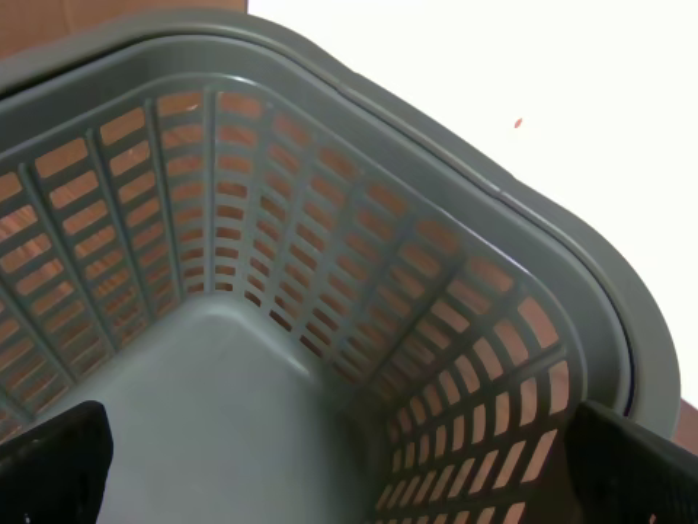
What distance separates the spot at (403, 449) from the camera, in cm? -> Somewhere near 33 centimetres.
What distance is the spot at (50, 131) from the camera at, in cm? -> Depth: 19 centimetres.
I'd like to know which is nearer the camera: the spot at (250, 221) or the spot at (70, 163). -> I'd say the spot at (70, 163).
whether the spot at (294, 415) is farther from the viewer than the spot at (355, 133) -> Yes.
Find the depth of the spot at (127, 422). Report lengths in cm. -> 35 centimetres or so.
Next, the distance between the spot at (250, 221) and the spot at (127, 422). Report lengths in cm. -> Around 18 centimetres, point to point.
